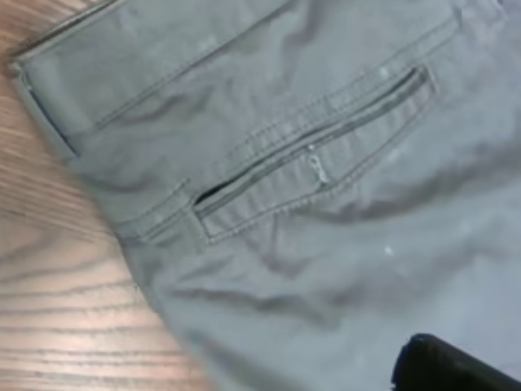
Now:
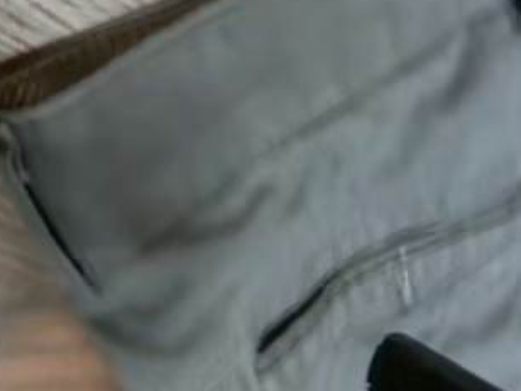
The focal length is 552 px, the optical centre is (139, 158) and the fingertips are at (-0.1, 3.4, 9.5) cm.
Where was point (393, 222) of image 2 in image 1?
[295, 125]
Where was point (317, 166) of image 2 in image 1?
[214, 85]
